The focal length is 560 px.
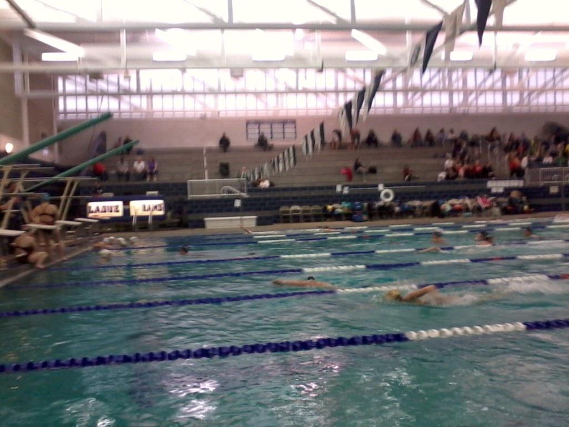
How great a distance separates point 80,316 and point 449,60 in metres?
10.5

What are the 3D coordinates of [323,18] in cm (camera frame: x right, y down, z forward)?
(68, -343, 984)

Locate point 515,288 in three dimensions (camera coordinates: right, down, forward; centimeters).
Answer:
(218, 71, 526)

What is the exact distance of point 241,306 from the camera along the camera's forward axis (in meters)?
4.89

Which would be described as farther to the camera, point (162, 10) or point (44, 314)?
point (162, 10)

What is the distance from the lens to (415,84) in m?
24.3

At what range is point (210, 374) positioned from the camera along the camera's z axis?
3.03 m

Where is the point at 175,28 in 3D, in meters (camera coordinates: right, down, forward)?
(-1.80, -3.07, 9.27)

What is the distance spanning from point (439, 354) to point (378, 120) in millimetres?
23457

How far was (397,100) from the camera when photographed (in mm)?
25922

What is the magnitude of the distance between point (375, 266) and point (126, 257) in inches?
164

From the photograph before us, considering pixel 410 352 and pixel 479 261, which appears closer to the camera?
pixel 410 352

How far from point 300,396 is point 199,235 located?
1050cm

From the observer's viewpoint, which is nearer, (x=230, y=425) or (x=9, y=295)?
(x=230, y=425)

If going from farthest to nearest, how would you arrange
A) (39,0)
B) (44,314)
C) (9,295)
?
(39,0) > (9,295) > (44,314)

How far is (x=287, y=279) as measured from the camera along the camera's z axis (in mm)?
6332

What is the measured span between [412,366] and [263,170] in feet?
51.3

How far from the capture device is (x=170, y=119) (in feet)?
81.7

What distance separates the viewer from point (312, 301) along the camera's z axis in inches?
198

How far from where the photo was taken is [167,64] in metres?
11.8

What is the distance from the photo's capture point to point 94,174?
59.5 feet

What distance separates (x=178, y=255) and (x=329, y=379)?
6.44 metres

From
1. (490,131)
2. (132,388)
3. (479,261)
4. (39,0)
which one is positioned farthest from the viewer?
(490,131)
